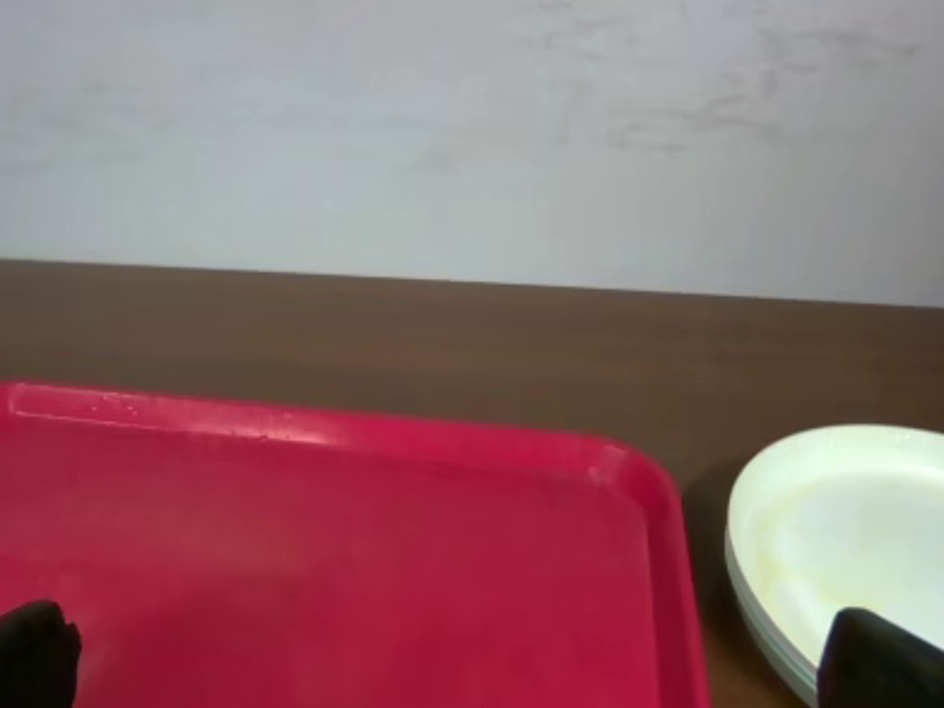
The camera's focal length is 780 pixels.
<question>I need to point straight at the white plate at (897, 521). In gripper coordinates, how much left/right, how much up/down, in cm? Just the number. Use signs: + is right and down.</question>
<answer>[20.6, 14.4]</answer>
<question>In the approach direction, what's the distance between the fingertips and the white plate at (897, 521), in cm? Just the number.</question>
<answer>22.2</answer>
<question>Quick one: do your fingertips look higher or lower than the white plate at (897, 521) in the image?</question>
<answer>lower</answer>
